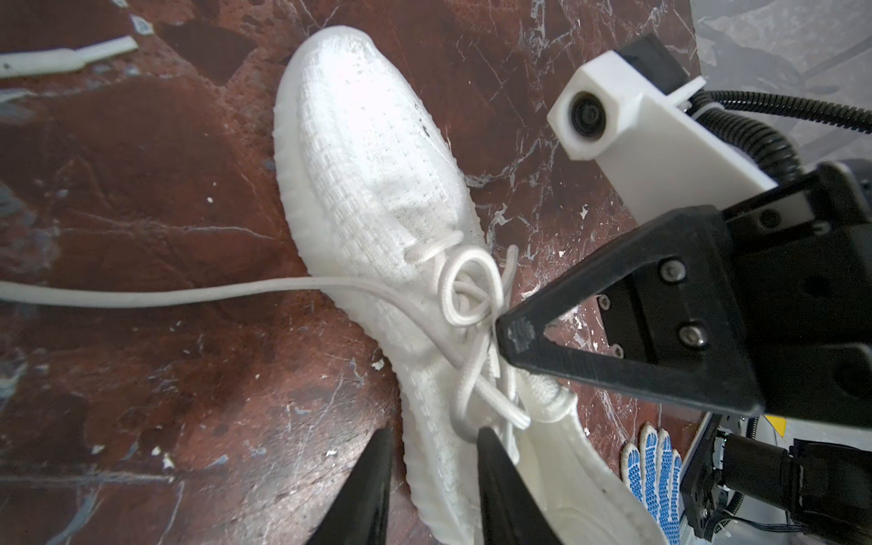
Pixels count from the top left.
<question>From the tips of the fingers, how far is it to the sneaker?
A. 3.7 cm
B. 7.9 cm</question>
<answer>B. 7.9 cm</answer>
